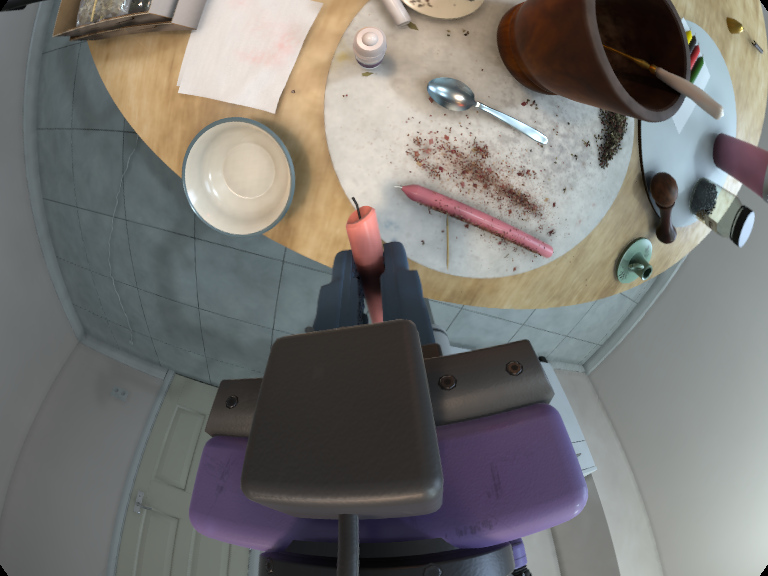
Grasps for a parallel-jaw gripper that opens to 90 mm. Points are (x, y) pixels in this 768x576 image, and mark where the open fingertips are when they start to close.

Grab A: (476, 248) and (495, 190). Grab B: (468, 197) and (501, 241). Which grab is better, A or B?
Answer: A

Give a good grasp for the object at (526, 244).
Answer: [[477, 235], [494, 205]]

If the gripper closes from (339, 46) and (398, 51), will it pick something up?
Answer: Yes

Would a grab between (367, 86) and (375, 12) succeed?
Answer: Yes

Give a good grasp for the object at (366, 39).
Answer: [[338, 50], [400, 48]]

